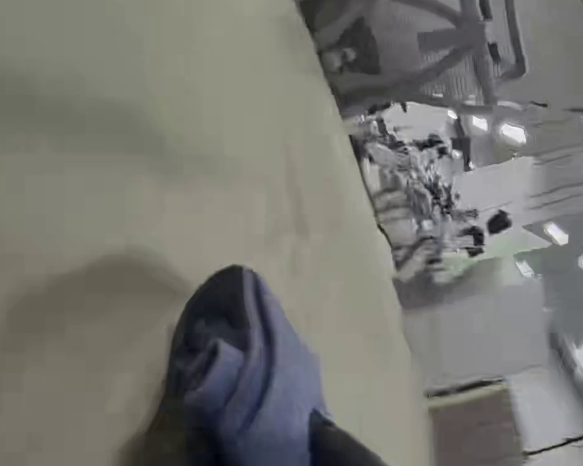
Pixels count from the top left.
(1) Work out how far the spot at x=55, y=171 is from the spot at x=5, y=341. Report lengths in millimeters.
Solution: Around 47 millimeters.
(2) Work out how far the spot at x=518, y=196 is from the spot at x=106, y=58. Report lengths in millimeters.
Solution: Around 6628 millimeters.
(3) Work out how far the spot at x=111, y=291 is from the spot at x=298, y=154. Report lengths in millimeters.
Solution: Around 277 millimeters.
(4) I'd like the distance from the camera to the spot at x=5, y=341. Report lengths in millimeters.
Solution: 56 millimeters.
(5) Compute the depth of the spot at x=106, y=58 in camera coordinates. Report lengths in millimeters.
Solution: Somewhere near 108 millimeters.
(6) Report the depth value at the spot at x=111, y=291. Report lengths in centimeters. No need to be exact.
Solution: About 9 centimeters from the camera.
